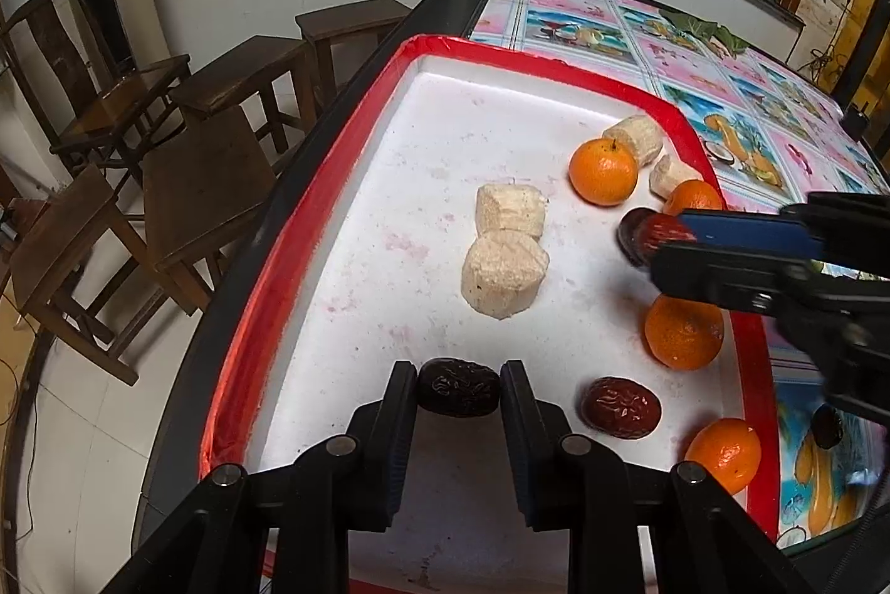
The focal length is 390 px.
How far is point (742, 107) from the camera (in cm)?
32.8
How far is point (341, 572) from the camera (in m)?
0.047
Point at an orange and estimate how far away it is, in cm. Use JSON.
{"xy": [724, 455], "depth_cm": 10.5}
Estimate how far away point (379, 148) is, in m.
0.206
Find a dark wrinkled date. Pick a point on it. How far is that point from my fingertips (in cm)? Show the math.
Where the fingertips would meet: pixel (456, 373), depth ≈ 13.1 cm
Dark wrinkled date: pixel (459, 387), depth ≈ 11.2 cm
Ahead = object depth - fingertip depth = 11.2 - 13.1 = -1.9 cm
Right of the fingertips ≈ 0.1 cm
Down from the fingertips ≈ -0.1 cm
Straight-line distance = √(ahead² + right² + down²) = √((-1.9)² + 0.1² + (-0.1)²) = 1.9 cm
